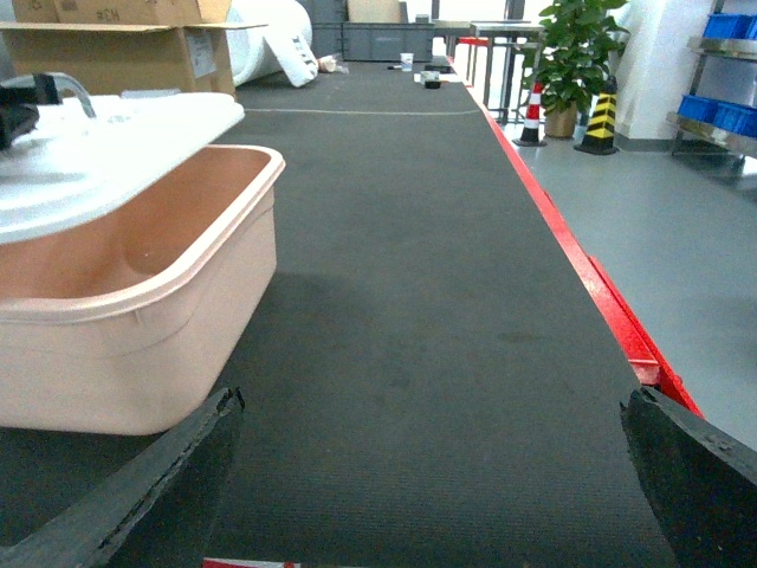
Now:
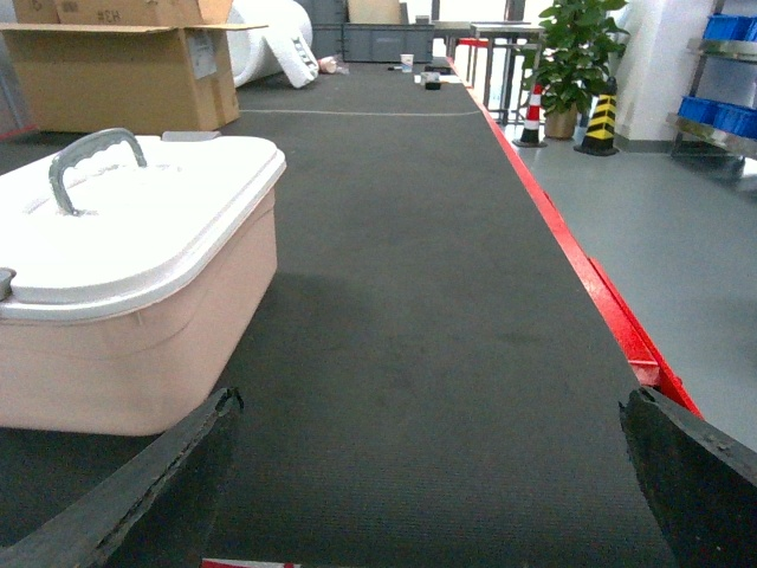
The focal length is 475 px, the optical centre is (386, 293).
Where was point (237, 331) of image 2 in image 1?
[236, 331]
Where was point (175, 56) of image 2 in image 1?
[175, 55]
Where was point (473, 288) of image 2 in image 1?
[473, 286]
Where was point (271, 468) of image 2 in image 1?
[270, 467]
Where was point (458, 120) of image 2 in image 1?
[458, 119]
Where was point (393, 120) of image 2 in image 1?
[392, 118]
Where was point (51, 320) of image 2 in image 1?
[49, 319]
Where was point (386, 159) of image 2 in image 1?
[385, 157]
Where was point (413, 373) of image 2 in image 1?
[413, 372]
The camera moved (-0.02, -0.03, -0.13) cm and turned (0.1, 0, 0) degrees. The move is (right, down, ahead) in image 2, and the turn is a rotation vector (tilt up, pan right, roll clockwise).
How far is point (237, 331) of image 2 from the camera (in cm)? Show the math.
In image 1: (236, 331)
Lens distortion: small
With the camera's turn undone = (236, 331) rotated by (-0.1, 0, 0) degrees = (236, 332)
Disparity in x = 236 − 237 = -1 px, too small to triangulate
Estimated depth ≈ 43.6 cm
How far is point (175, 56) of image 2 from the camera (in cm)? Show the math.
In image 1: (175, 55)
Lens distortion: small
With the camera's turn undone = (175, 55) rotated by (-0.1, 0, 0) degrees = (175, 56)
Disparity in x = 175 − 175 = 0 px, too small to triangulate
Estimated depth ≈ 109.7 cm
